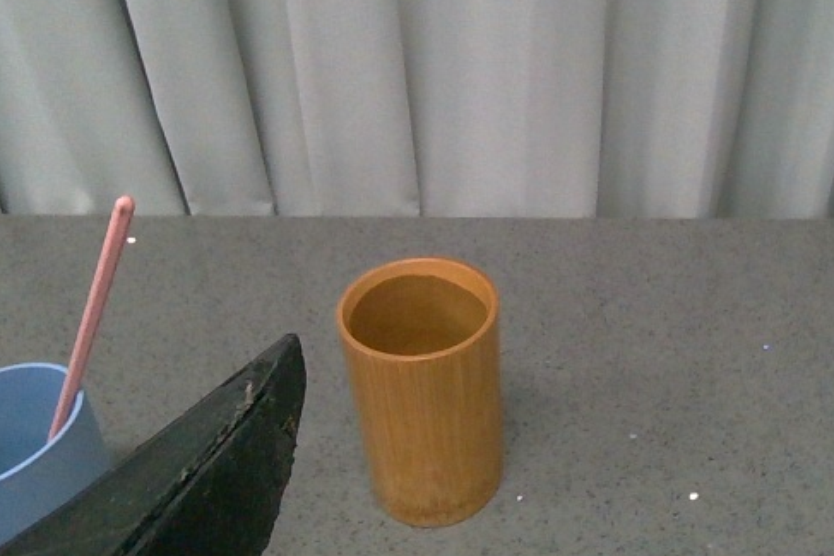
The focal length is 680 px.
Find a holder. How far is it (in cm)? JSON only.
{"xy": [420, 387], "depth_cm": 32.4}
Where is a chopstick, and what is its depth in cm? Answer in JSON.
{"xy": [95, 312], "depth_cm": 28.3}
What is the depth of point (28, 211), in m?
0.673
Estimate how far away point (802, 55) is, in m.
0.611
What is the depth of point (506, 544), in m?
0.370
